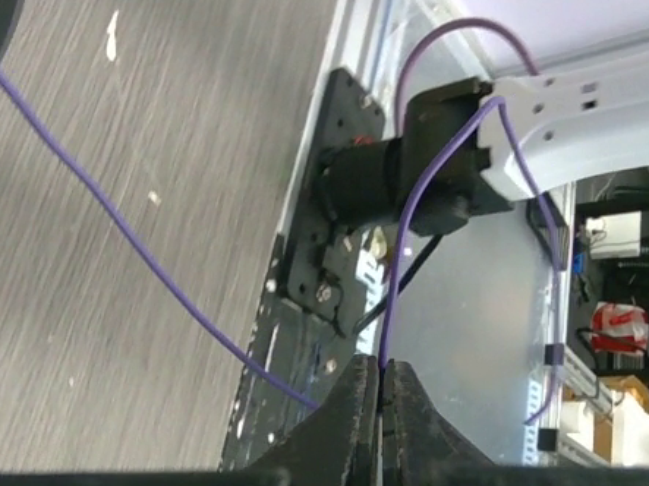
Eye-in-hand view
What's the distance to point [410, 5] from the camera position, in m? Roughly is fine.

approx. 0.63 metres

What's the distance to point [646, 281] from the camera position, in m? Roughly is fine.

approx. 3.69 metres

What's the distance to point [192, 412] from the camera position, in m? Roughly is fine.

approx. 0.38 metres

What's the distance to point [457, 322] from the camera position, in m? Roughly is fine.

approx. 0.64 metres

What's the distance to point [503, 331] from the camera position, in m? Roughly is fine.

approx. 0.73 metres

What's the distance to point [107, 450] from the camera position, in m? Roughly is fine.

approx. 0.33 metres

